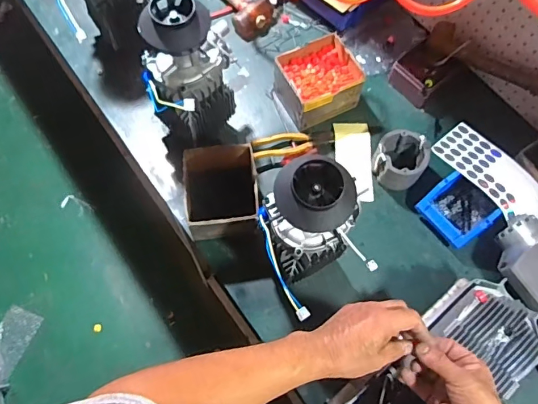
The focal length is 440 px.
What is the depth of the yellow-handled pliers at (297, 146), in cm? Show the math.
Edges: (252, 147), (334, 141)
Real span parallel to the image plane ≈ 17.6 cm
Apparent span = √((334 − 252)² + (147 − 141)²) = 82 px
Depth = focal length × real span / apparent span = 440 × 17.6 / 82 = 94.4 cm
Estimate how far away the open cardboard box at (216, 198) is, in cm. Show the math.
Edges: (219, 145), (219, 238)
Real span parallel to the image plane ≈ 17.5 cm
Apparent span = 238 − 145 = 93 px
Depth = focal length × real span / apparent span = 440 × 17.5 / 93 = 82.8 cm
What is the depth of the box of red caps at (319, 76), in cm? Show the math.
Edges: (278, 97), (358, 63)
Real span parallel to the image plane ≈ 18.9 cm
Apparent span = √((358 − 278)² + (97 − 63)²) = 87 px
Depth = focal length × real span / apparent span = 440 × 18.9 / 87 = 95.6 cm
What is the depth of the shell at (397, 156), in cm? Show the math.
Edges: (401, 129), (401, 190)
Real span parallel to the image plane ≈ 12.6 cm
Apparent span = 190 − 129 = 61 px
Depth = focal length × real span / apparent span = 440 × 12.6 / 61 = 90.9 cm
